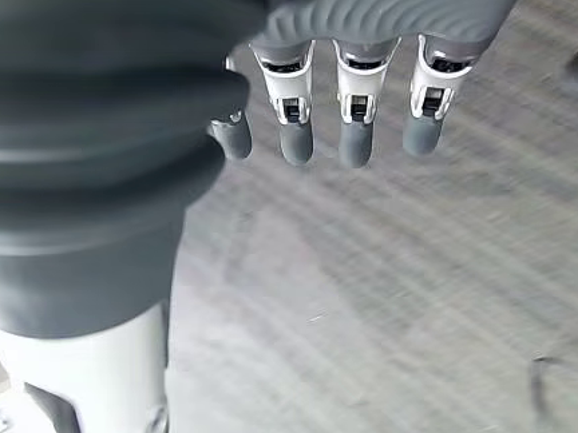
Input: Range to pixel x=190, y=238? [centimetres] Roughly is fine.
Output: 116
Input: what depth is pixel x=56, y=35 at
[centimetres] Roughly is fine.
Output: 5
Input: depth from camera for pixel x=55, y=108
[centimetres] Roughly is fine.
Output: 5
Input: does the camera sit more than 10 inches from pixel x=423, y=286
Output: yes
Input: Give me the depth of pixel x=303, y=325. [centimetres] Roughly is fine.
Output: 102
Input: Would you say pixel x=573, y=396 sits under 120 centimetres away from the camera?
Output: yes
